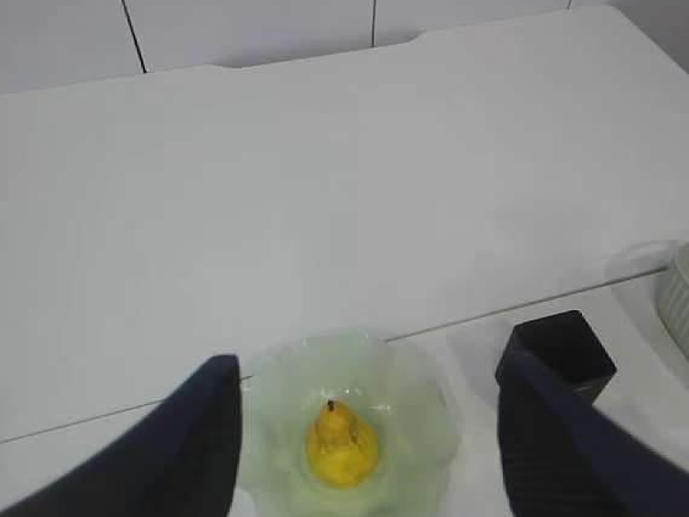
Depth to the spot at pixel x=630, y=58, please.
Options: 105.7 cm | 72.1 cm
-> 105.7 cm
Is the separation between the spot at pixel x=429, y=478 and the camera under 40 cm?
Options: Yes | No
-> No
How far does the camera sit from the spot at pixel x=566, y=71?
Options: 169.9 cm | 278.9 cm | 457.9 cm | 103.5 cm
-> 103.5 cm
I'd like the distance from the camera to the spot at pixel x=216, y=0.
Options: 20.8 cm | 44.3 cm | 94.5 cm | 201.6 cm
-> 94.5 cm
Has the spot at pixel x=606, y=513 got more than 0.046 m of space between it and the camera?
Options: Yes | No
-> Yes
